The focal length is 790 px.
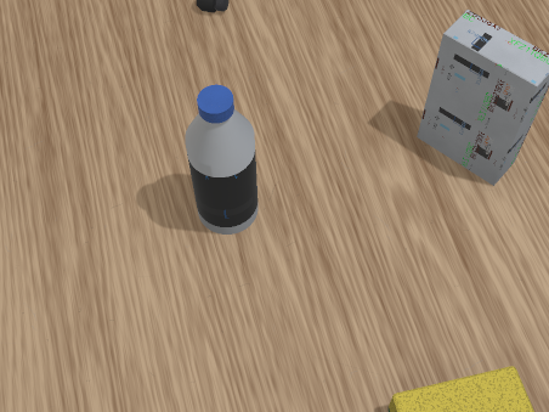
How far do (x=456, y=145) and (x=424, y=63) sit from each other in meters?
0.13

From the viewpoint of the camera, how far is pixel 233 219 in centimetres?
76.2

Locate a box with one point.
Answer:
(484, 95)

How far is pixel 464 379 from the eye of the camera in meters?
0.67

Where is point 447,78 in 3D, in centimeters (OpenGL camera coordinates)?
(15.8, 11.7, -74.6)

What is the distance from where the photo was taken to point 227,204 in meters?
0.74

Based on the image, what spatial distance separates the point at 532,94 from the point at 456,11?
276 millimetres

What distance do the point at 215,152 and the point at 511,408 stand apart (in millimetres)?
322

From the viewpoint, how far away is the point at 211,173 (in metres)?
0.69

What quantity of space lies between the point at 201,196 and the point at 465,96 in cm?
26.0

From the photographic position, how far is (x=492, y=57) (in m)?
0.69

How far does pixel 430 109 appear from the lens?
79.5 cm

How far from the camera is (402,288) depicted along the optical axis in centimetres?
75.6

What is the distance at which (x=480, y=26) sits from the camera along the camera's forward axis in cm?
71.1

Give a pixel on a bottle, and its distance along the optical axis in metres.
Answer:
[222,163], 0.679 metres

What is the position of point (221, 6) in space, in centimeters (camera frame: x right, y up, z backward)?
(-6.1, 23.0, -92.0)

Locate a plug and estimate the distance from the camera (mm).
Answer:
[211, 1], 917 mm
